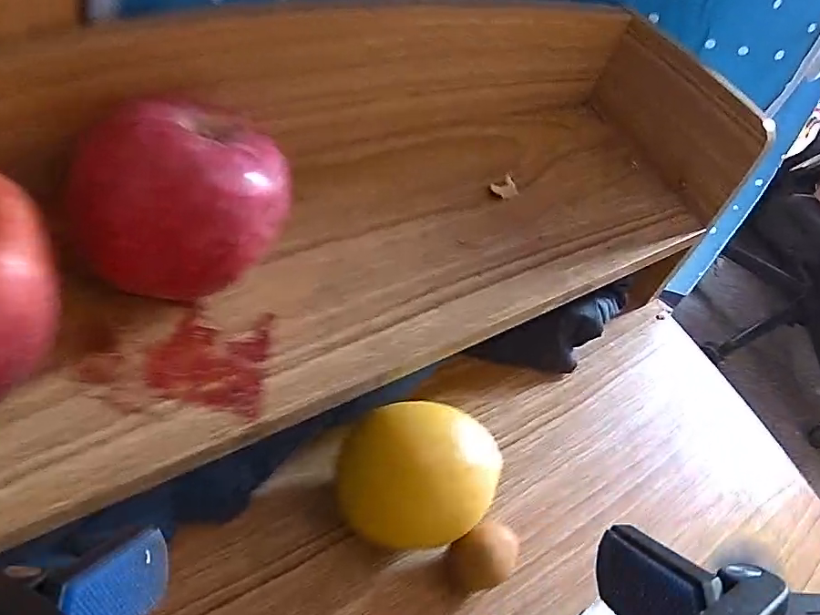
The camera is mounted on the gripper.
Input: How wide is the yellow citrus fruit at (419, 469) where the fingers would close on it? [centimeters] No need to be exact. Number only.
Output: 6
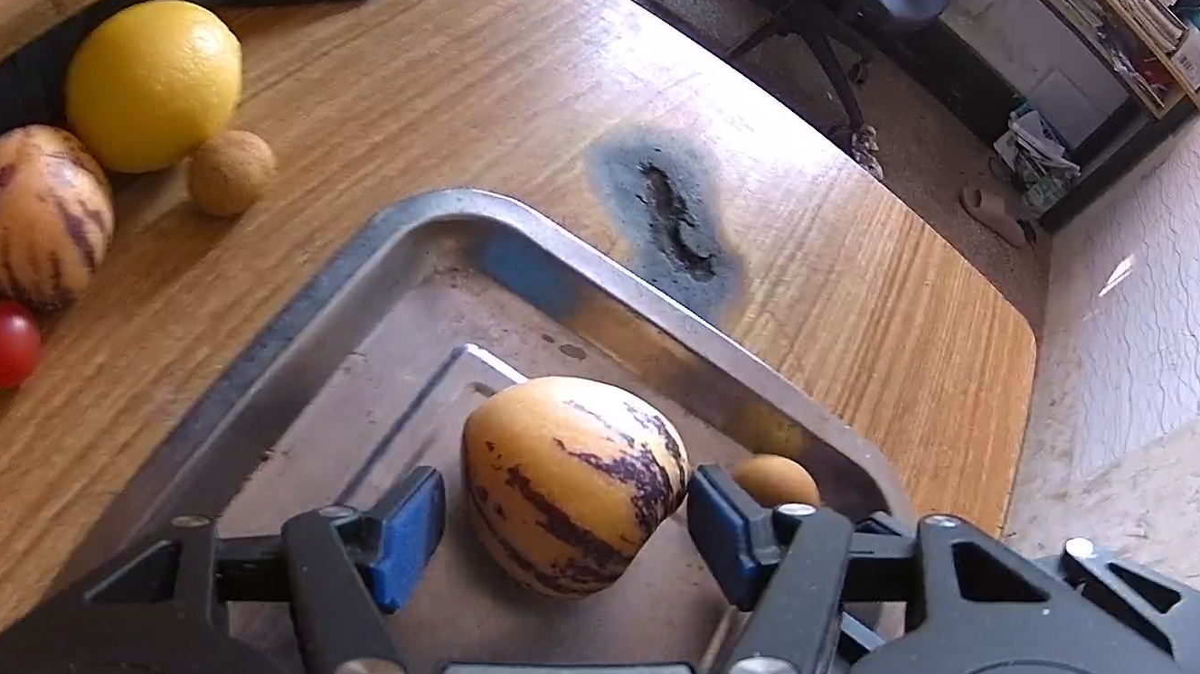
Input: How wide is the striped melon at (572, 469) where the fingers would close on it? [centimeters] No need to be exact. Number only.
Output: 5
